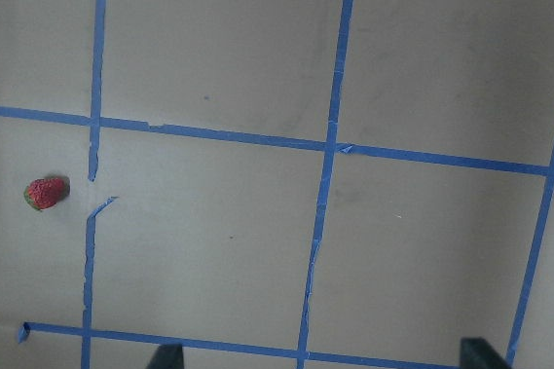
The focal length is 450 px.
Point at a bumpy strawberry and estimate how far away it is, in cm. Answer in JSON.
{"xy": [44, 192], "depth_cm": 45.5}
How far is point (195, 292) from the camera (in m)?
0.500
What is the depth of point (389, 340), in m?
0.511
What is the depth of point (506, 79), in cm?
45.7
